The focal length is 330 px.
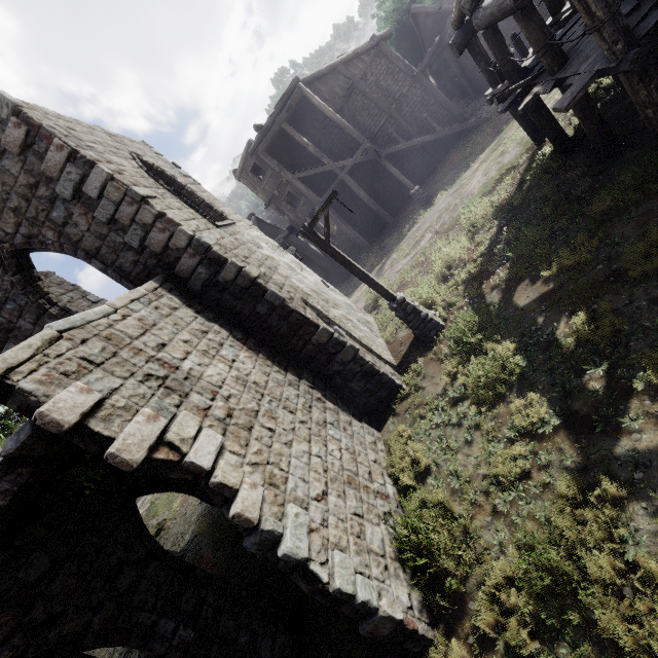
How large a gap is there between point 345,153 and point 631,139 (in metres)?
17.7

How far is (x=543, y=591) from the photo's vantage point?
4.21 meters

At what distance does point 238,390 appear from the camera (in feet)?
21.0

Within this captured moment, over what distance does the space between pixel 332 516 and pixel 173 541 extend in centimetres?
1494

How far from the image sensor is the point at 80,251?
25.6 feet

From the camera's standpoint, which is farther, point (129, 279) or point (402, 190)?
point (402, 190)

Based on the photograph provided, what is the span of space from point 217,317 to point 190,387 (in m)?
2.90

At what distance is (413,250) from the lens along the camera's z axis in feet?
52.8

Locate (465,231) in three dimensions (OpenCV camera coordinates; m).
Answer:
(5.57, -3.97, 13.45)

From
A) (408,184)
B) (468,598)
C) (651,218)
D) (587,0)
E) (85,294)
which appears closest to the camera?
(468,598)

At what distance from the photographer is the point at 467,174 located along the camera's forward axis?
55.6 feet

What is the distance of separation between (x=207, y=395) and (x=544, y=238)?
9.46m

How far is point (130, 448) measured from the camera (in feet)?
13.0

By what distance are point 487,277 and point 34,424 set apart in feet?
36.1

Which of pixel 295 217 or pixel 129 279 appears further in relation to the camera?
pixel 295 217

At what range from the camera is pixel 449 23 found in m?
20.0

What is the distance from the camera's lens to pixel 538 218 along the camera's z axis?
996 cm

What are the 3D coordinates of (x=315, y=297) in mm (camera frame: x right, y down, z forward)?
(-449, -1014, 10641)

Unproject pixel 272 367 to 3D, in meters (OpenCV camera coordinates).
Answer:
(-1.36, 0.94, 8.01)

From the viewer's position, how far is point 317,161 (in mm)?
23562

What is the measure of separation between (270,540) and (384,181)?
24.1 meters

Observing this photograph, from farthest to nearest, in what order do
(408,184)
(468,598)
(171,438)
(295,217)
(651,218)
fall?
(295,217) → (408,184) → (651,218) → (468,598) → (171,438)
